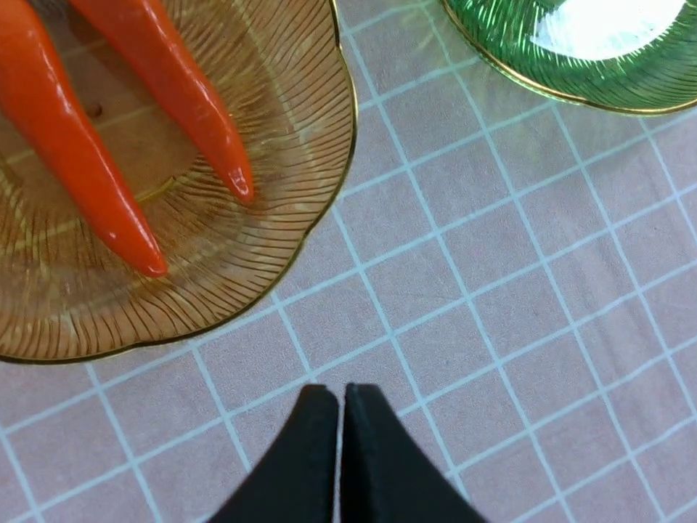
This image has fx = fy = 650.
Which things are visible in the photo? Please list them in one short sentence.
The photo shows two shiny, tapered orange-red objects resembling peppers, an amber dish, a green dish, a tiled surface and a black gripper.
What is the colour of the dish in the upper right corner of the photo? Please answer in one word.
Green
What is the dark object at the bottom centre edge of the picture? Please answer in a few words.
The gripper's two fingers
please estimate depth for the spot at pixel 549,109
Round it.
38 cm.
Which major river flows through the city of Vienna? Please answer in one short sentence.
The Danube flows through Vienna.
